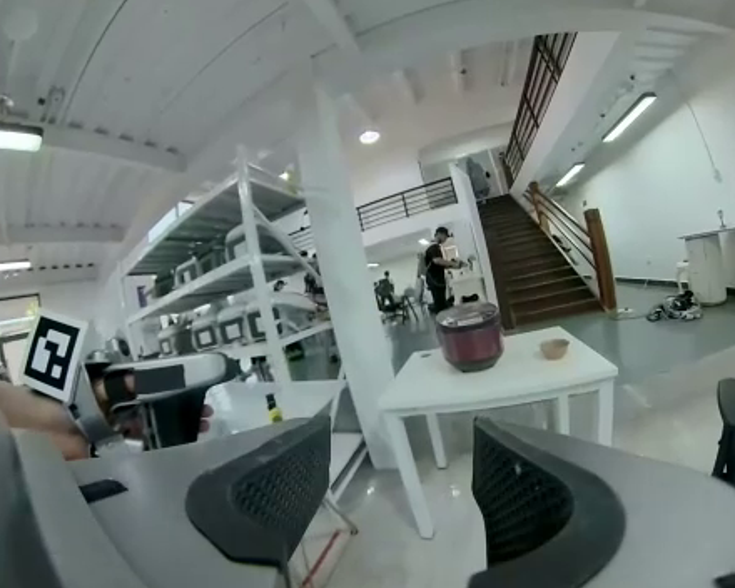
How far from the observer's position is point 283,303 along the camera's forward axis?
50.98 inches

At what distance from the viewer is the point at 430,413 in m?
0.792

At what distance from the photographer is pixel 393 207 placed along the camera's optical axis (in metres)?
7.458

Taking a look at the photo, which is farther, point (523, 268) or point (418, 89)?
point (418, 89)

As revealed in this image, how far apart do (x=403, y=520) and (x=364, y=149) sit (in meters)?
8.701

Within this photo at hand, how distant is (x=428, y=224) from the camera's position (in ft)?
22.743

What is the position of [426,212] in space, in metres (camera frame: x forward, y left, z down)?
(6.939, -1.681, -2.349)

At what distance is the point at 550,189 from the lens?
4383mm

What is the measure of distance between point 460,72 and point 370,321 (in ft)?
24.011

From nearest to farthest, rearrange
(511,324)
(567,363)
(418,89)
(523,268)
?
(567,363) → (511,324) → (523,268) → (418,89)

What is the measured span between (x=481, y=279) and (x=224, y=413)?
123.31 inches

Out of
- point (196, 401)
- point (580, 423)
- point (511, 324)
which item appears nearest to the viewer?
point (196, 401)

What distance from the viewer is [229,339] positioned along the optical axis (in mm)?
1484

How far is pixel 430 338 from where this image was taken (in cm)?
377.6

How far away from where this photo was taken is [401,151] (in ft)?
23.715

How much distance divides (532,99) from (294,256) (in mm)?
4582

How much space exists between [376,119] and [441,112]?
6.645 feet

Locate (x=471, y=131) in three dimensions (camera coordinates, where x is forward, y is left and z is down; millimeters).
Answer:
(6369, -3001, -4902)

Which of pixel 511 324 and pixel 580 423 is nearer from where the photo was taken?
pixel 580 423

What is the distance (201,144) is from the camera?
6.456ft

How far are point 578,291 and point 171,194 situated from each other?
16.944 ft

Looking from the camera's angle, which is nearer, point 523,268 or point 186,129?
point 186,129

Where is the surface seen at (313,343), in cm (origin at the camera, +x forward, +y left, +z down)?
(504.5, 110.6, 99.4)
